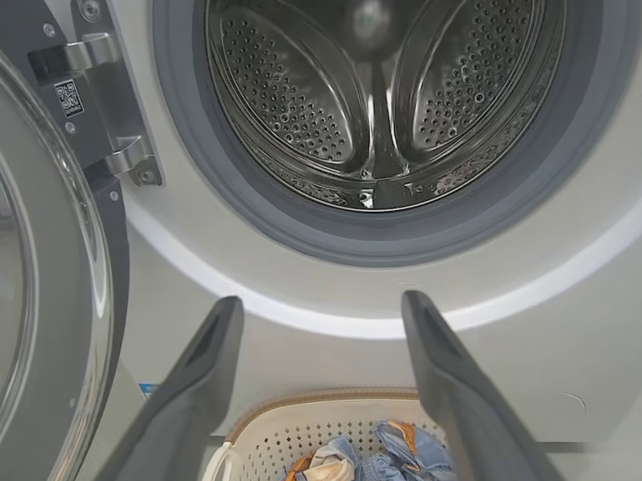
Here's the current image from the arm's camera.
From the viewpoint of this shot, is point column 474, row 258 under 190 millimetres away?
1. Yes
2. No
2
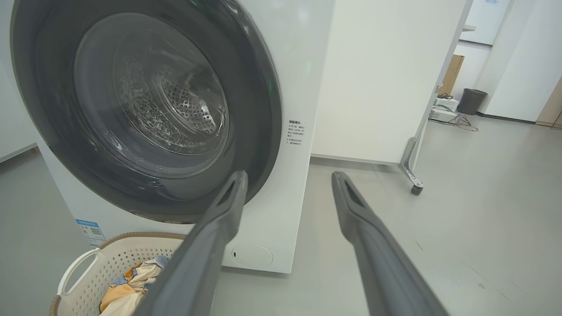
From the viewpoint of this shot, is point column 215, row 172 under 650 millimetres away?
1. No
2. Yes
2
